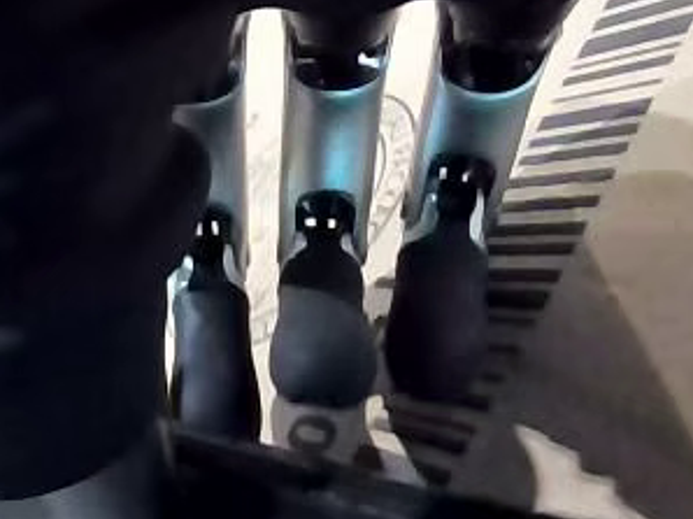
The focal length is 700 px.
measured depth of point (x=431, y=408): 124 mm
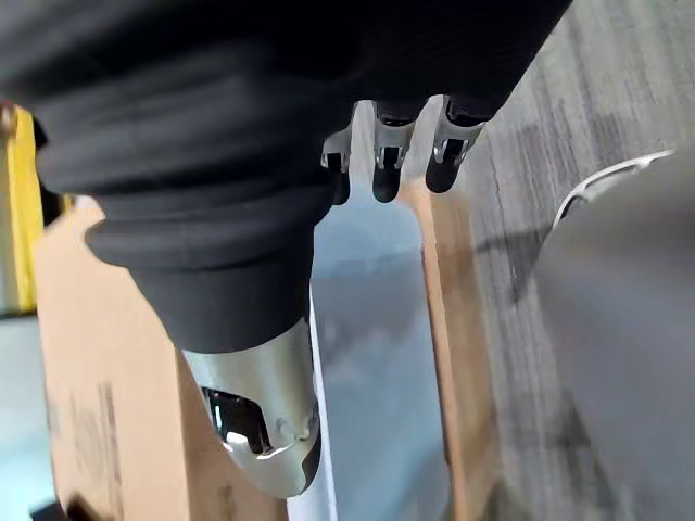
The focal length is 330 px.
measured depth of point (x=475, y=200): 608 mm
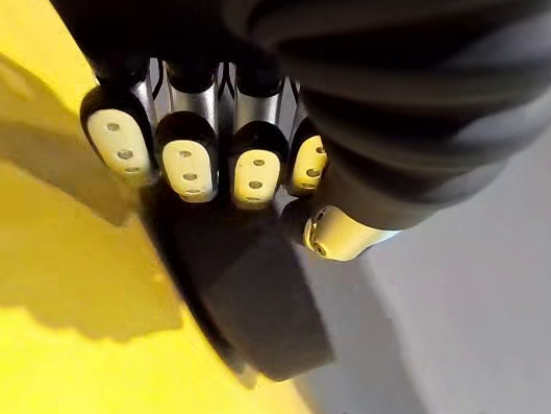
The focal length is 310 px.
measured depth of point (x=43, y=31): 112 mm
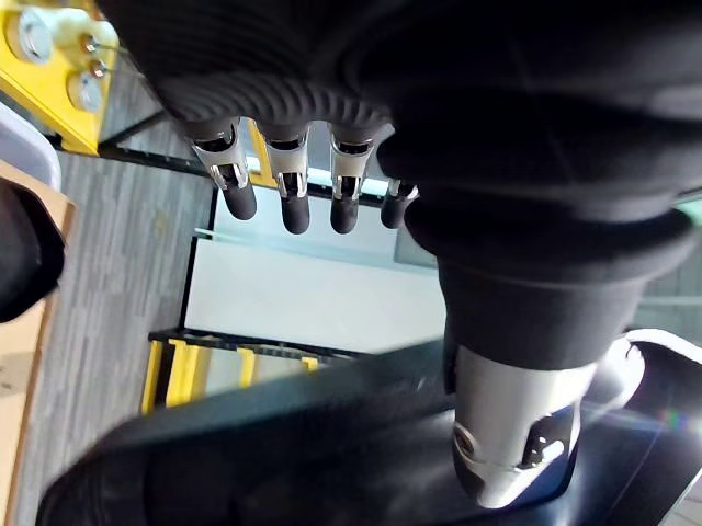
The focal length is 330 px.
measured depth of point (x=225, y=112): 86 mm
